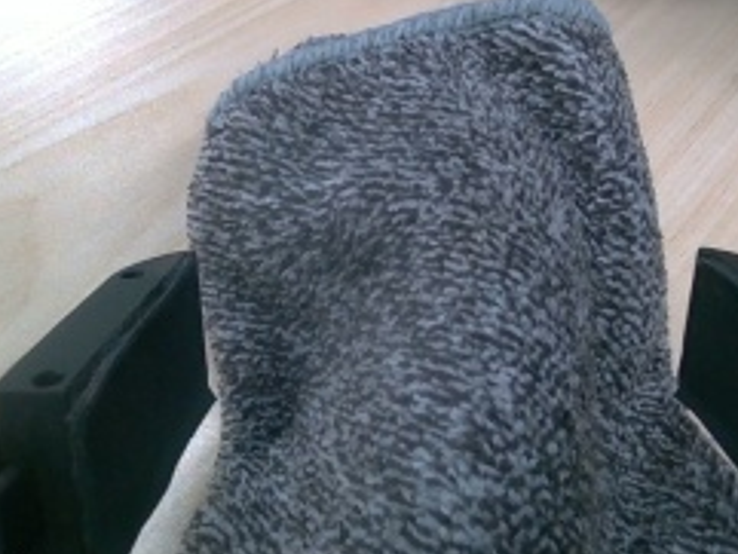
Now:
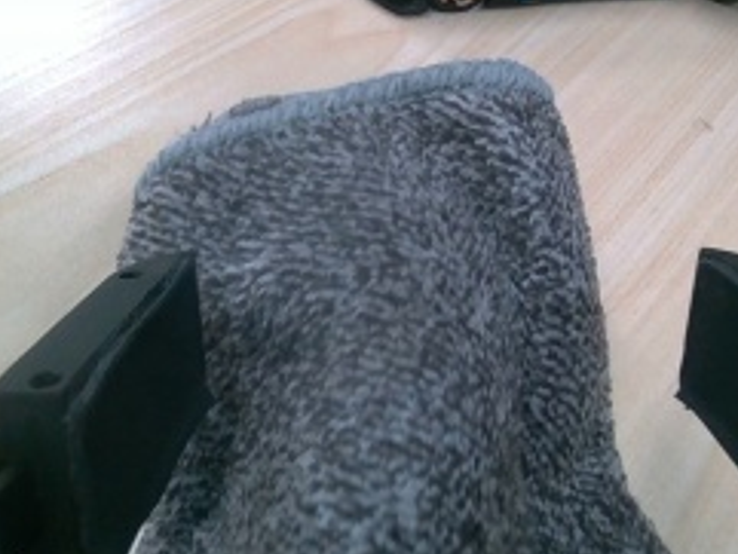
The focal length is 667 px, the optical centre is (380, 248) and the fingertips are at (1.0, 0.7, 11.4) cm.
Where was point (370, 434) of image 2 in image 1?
[461, 328]
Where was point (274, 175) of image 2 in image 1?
[349, 99]
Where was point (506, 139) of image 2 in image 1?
[574, 64]
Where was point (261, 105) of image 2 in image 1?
[329, 39]
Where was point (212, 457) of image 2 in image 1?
[286, 377]
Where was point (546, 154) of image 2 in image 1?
[611, 81]
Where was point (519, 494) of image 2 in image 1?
[593, 401]
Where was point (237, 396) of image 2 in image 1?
[314, 313]
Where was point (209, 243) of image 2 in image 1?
[288, 163]
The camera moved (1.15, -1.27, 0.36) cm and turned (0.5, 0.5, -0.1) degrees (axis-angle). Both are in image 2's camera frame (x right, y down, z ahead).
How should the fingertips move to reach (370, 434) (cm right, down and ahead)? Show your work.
Match in image 1: (461, 328)
Lens distortion: small
With the camera's turn undone = (461, 328) rotated by (-0.5, -0.5, 0.1) degrees = (455, 334)
Shift in y = 334 - 434 = -100 px
Pixels from centre = 334 - 248 = 86 px
Depth = (focal length × move down - pixels from centre × move ahead) / shift = (667 × (-1.27) - 86 × 0.36) / (-100) = (-847.09 - 30.96) / (-100) = -878.05 / (-100) = 8.8 cm
Right of the camera = (x - centre x) × depth / focal length = (370 - 380) × 8.8 / 667 = -0.1 cm
Down from the camera = (y - centre y) × depth / focal length = (434 - 248) × 8.8 / 667 = 2.5 cm
From the fingertips = (right, down, depth) - fingertips = (-0.1, 2.5, 8.8) - (1.0, 0.7, 11.4) = (-1.1, 1.8, -2.6) cm
Between the fingers? maybe
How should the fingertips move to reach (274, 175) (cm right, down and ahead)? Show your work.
Match in image 1: (349, 99)
Lens distortion: small
With the camera's turn undone = (349, 99) rotated by (-0.5, -0.5, 0.1) degrees = (343, 105)
Shift in y = 105 - 175 = -70 px
Pixels from centre = 105 - 248 = -143 px
Depth = (focal length × move down - pixels from centre × move ahead) / shift = (667 × (-1.27) - (-143) × 0.36) / (-70) = (-847.09 - (-51.48)) / (-70) = -795.61 / (-70) = 11.4 cm
Right of the camera = (x - centre x) × depth / focal length = (274 - 380) × 11.4 / 667 = -1.8 cm
Down from the camera = (y - centre y) × depth / focal length = (175 - 248) × 11.4 / 667 = -1.2 cm
From the fingertips = (right, down, depth) - fingertips = (-1.8, -1.2, 11.4) - (1.0, 0.7, 11.4) = (-2.8, -1.9, 0.0) cm
Between the fingers? no
